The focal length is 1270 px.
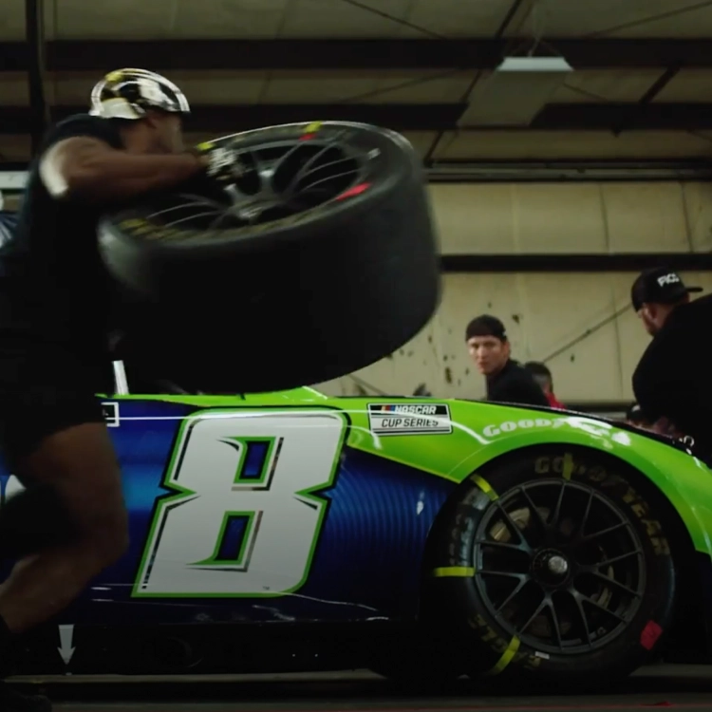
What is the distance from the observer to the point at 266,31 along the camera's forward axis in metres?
10.1

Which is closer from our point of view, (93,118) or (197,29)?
(93,118)

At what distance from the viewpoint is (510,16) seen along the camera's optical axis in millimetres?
10000

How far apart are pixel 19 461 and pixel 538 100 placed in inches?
296

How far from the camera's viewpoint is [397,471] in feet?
12.5

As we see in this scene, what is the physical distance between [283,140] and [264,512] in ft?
5.06

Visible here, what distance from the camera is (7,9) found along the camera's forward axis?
940 centimetres

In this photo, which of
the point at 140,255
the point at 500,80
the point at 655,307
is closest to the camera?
the point at 140,255

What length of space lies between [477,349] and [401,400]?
4.69 ft

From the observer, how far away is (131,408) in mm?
3727

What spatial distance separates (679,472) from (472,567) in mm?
732

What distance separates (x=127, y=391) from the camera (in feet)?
12.5

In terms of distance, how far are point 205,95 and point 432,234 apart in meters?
9.25

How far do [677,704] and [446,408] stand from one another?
1.11 metres

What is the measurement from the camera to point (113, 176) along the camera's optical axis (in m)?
2.11

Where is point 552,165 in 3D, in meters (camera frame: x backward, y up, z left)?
(-13.22, 1.99, -2.05)

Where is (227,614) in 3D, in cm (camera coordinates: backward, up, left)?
(-370, -76, 38)

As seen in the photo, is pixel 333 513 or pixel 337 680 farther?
pixel 337 680

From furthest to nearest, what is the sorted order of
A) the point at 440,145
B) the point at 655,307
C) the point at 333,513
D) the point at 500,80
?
the point at 440,145
the point at 500,80
the point at 655,307
the point at 333,513

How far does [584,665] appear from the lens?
3.73 metres

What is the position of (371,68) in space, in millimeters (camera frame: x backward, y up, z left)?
(-10547, 2392, -130)

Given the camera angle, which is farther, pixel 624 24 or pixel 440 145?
pixel 440 145

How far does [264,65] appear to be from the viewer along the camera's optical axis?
1033 centimetres
